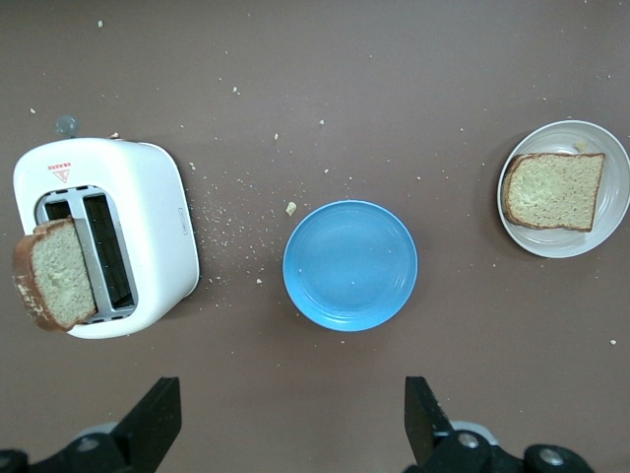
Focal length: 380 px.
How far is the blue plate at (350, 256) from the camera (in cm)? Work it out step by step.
True size ≈ 19.7 cm
Edges: (303, 313), (397, 219)
Size in pixels = sqrt((397 - 303)^2 + (313 - 219)^2) = 133 px
Depth = focal length * true size / size in pixels = 380 * 19.7 / 133 = 56.3 cm
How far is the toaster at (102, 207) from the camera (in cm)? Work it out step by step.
True size ≈ 21.4 cm
Edges: (87, 138), (131, 332)
Size in pixels = sqrt((131 - 87)^2 + (332 - 138)^2) = 199 px
Depth = focal length * true size / size in pixels = 380 * 21.4 / 199 = 40.9 cm
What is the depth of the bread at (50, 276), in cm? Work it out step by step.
True size ≈ 10.5 cm
Edges: (38, 226), (64, 330)
Size in pixels = sqrt((64 - 38)^2 + (330 - 226)^2) = 107 px
Depth = focal length * true size / size in pixels = 380 * 10.5 / 107 = 37.3 cm
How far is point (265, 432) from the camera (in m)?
0.63
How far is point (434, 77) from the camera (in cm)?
54.0
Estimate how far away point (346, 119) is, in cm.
54.7
